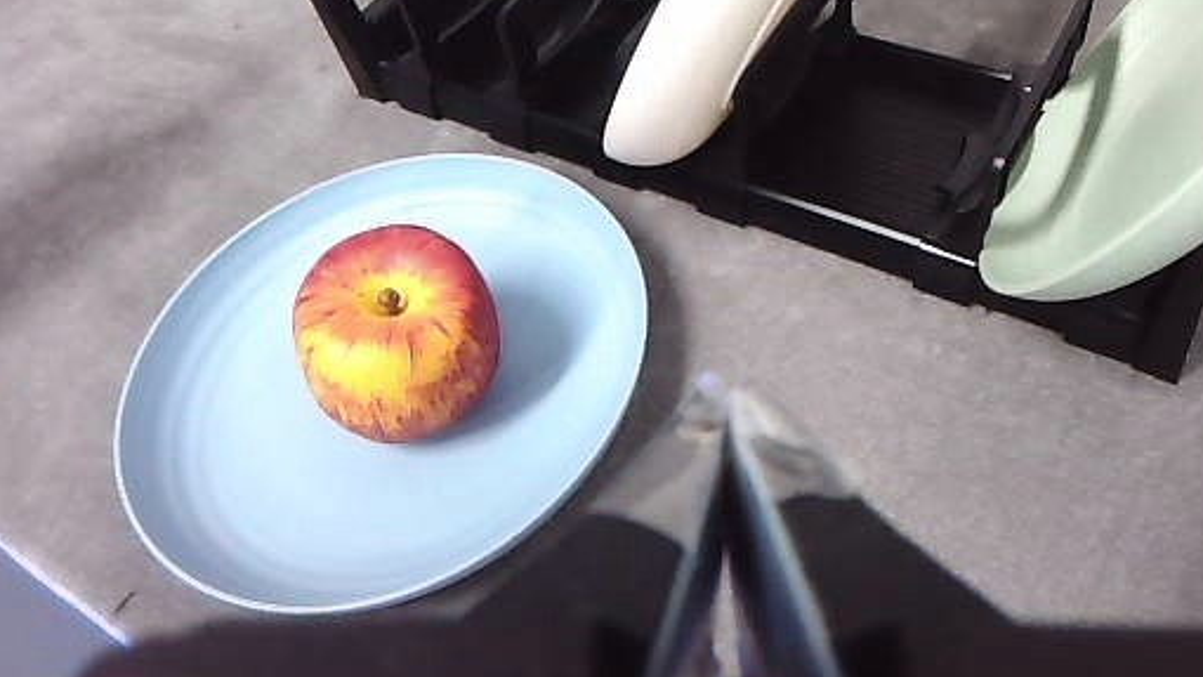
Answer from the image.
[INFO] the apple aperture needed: 2.6 inches.
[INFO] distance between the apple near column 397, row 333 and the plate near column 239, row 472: 3.8 inches.
